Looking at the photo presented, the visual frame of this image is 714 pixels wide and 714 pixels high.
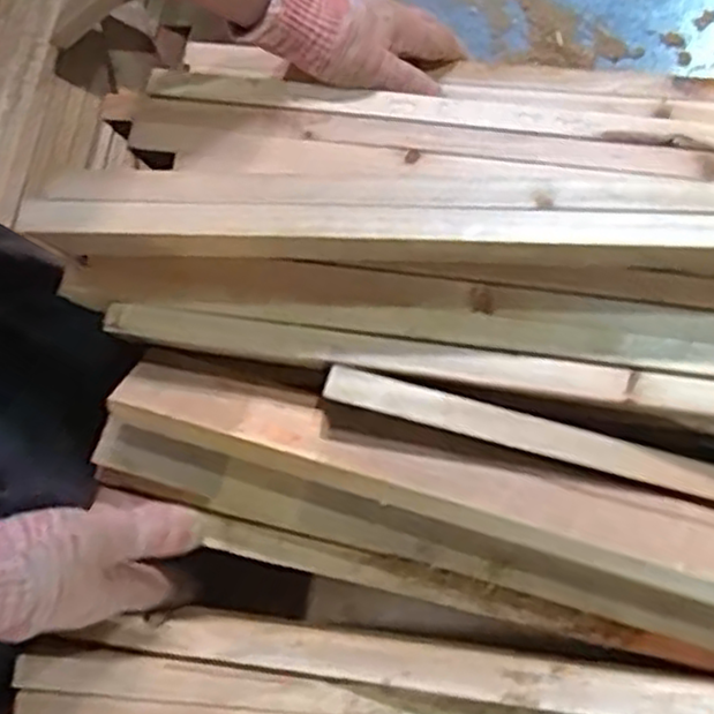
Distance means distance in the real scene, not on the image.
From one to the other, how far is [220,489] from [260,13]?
0.29 metres

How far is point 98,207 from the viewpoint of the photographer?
46.8cm

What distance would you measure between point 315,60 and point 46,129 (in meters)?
0.50

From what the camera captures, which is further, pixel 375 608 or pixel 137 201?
pixel 375 608

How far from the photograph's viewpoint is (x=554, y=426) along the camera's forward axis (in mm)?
472

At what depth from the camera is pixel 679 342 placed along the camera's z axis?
45.6 cm

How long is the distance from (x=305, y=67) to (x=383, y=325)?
0.18 meters

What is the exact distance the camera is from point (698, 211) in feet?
1.37

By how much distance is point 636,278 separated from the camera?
464 millimetres

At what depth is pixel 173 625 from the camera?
21.35 inches

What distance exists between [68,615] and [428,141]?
0.35 meters

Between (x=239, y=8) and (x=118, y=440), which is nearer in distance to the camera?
(x=239, y=8)

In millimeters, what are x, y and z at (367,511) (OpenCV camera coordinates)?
(9, 88, 496)

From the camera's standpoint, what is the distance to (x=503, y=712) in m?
0.50

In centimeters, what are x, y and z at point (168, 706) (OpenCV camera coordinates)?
(-10.6, 19.9, 52.5)

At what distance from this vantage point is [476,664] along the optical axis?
0.49m

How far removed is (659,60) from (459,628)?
17.63 inches

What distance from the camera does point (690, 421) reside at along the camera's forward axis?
0.49m

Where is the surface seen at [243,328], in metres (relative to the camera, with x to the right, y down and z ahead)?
(-0.066, -0.021, 0.497)

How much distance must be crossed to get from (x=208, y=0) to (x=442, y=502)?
1.083ft
